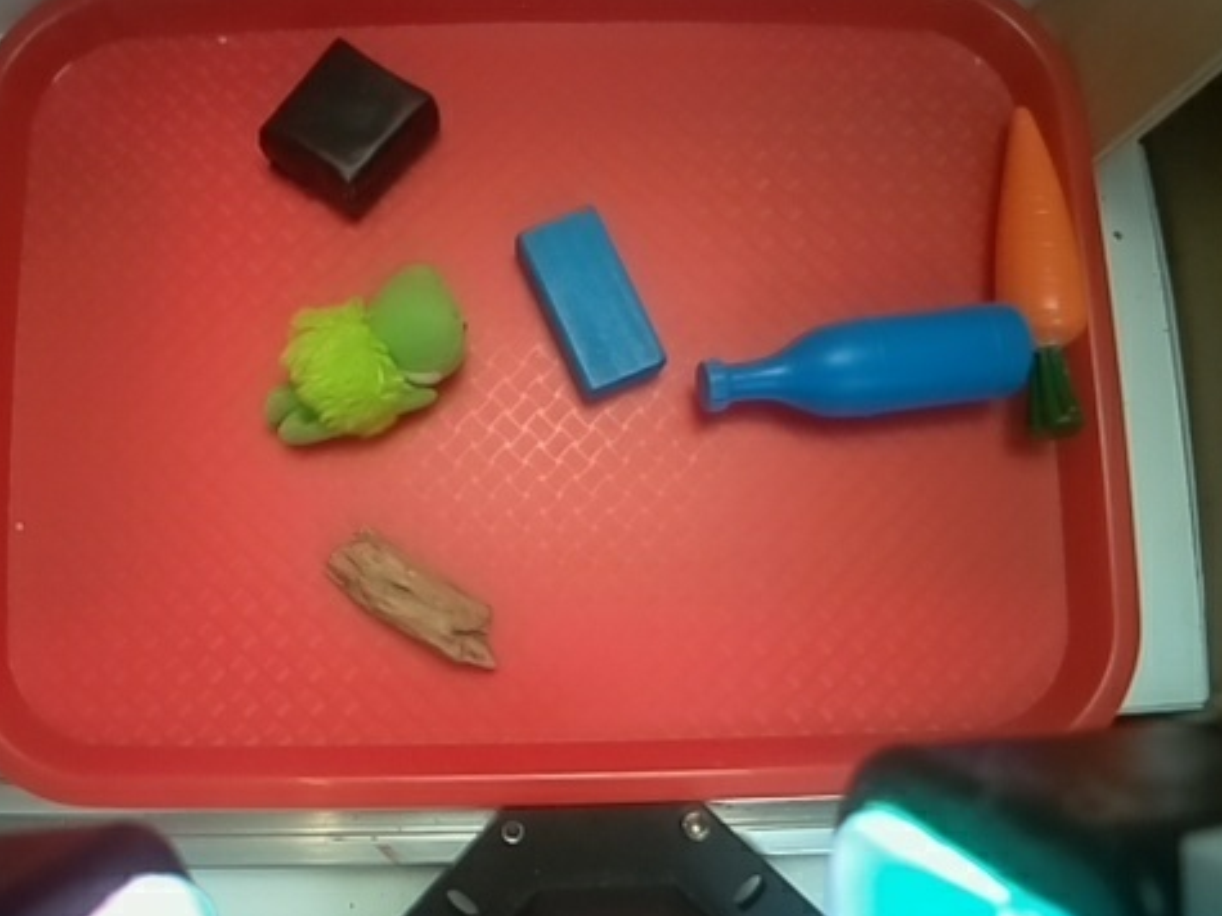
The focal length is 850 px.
Input: To separate the wood chip at x=412, y=600 from the smooth blue plastic bottle at x=868, y=361 by inserting the gripper between them, on which side of the wood chip at x=412, y=600 does it enter in the image, left or right?
(A) right (B) left
Output: A
Input: If this image were rotated 180 degrees, on which side of the orange toy carrot would the wood chip at x=412, y=600 be, right or left?
(A) right (B) left
Output: A
Input: If a pointer moved straight across the picture from left to right, would it pass the fuzzy yellow-green soft toy before the smooth blue plastic bottle at x=868, y=361?
(A) yes (B) no
Output: A
Input: Reading the picture like a line of English text, which of the hard rectangular blue block at x=592, y=304 or the orange toy carrot would you reach first?
(A) the hard rectangular blue block (B) the orange toy carrot
Output: A
Input: Suppose a light puff of air blows the hard rectangular blue block at x=592, y=304 slightly toward the camera's left. Do the hard rectangular blue block at x=592, y=304 and the fuzzy yellow-green soft toy end up further apart or closer together?
(A) further apart (B) closer together
Output: B
Input: If this photo were rotated 90 degrees clockwise, would the glossy dark square block at x=348, y=124 end up nearer the top or bottom?
(A) bottom (B) top
Output: B
